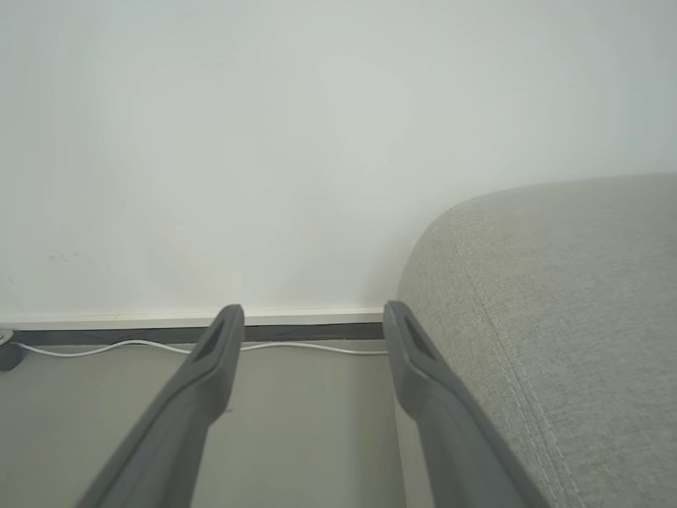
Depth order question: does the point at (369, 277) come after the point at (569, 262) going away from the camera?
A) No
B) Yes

B)

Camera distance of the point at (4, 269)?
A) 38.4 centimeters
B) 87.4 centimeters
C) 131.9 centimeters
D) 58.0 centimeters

D)

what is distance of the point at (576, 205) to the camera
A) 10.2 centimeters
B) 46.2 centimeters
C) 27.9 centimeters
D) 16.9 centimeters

C)

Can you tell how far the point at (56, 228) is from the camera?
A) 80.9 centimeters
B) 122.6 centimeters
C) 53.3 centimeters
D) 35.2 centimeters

C)

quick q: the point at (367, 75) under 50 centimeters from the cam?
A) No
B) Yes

B)

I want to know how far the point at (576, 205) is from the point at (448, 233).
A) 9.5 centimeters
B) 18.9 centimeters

A)

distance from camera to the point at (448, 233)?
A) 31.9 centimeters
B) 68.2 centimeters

A)

